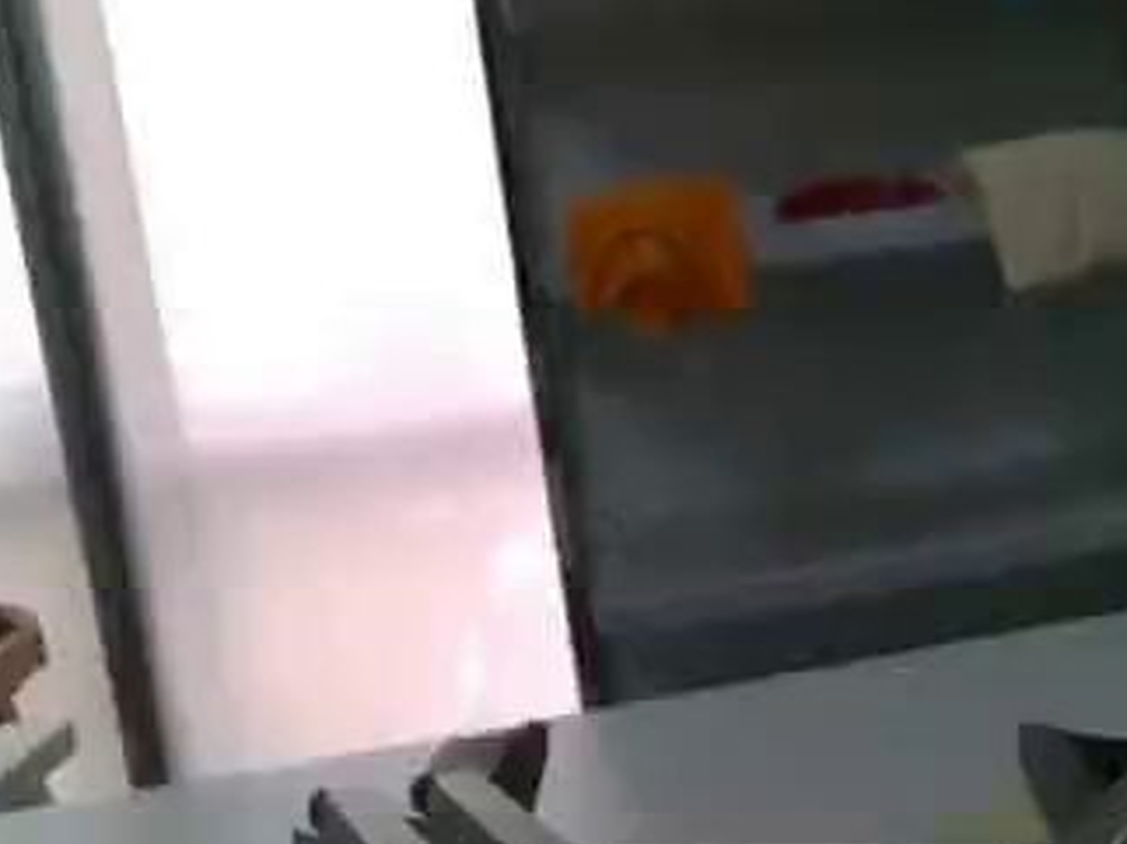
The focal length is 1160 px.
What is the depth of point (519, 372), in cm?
175.7
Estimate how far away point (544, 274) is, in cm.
124.3
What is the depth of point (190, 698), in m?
1.777
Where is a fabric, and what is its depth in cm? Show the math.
Pixel: (1065, 194)
Endpoints: (1051, 136), (1078, 273)
Size in pixels = √((1078 - 1051)² + (273 - 136)²) = 140 px
Actual size ≈ 15.2 cm
Distance = focal length × actual size / size in pixels = 1160 × 15.2 / 140 = 125.9 cm
